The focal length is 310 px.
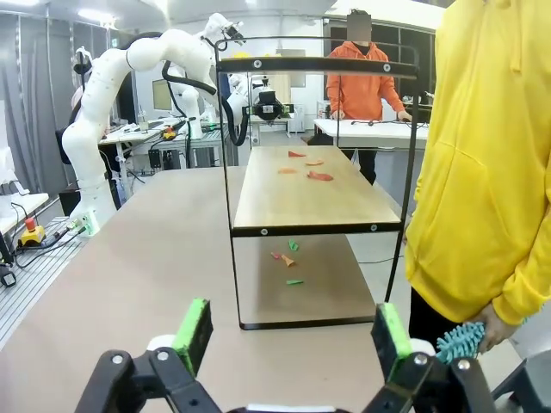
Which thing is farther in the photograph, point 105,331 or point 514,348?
point 514,348

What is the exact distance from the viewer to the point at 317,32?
146.21 inches

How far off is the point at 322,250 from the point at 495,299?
0.311 meters

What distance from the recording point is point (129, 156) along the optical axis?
2255mm

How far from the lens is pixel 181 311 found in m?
0.463

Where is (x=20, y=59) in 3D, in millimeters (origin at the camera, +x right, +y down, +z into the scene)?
(-2554, -1601, 2220)

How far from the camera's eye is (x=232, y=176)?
1.053m

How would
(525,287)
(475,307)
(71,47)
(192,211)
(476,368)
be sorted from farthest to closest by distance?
(71,47) → (192,211) → (475,307) → (525,287) → (476,368)

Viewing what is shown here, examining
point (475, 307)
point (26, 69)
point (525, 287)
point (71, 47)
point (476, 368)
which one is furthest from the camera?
point (71, 47)

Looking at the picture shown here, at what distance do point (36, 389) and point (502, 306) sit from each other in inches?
26.65

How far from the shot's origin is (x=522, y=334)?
105.6 centimetres

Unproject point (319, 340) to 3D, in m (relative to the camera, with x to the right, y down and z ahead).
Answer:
(0.066, 0.158, 0.369)

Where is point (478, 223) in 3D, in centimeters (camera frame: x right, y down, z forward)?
(29.6, 1.2, 37.3)

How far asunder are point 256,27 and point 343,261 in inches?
163.13

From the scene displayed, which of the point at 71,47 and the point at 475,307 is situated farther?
the point at 71,47

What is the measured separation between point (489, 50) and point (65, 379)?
73.8 centimetres

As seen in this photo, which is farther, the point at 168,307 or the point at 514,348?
the point at 514,348

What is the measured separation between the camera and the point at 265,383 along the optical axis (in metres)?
0.322

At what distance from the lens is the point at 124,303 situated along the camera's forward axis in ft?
1.635

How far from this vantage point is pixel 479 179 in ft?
1.178

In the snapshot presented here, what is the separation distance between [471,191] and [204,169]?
977mm

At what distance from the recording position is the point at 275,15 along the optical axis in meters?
3.630

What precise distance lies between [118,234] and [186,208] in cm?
20.3
